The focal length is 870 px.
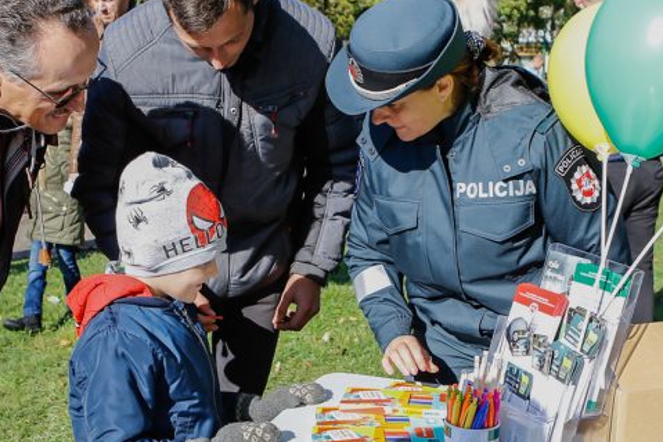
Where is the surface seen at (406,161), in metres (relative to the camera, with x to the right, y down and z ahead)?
(0.21, -0.16, 2.43)

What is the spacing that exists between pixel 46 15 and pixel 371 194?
100 cm

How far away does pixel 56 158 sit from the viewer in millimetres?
5747

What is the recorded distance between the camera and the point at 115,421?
1.96 metres

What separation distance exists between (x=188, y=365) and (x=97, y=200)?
37.4 inches

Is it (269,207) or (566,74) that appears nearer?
(566,74)

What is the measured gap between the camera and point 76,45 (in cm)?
206

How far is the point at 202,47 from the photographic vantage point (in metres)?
2.64

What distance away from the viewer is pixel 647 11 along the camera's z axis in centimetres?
213

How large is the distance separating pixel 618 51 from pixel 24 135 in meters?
1.53

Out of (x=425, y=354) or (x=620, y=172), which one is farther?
(x=620, y=172)

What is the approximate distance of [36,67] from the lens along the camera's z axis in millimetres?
2034

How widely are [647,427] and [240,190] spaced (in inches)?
61.7

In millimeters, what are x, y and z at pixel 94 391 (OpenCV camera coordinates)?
(-542, 391, 1992)

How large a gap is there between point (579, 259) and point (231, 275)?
145 cm

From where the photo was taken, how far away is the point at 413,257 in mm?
2441

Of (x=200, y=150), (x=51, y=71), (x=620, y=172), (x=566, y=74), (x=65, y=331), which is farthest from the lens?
(x=65, y=331)

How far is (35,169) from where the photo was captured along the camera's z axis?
8.26 feet

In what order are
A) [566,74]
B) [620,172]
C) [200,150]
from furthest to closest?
[620,172] → [200,150] → [566,74]

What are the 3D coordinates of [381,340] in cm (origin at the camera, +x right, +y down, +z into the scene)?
(14, 33, 242)

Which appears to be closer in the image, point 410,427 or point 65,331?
point 410,427

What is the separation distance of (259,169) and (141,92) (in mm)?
461

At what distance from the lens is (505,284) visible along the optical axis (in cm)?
232
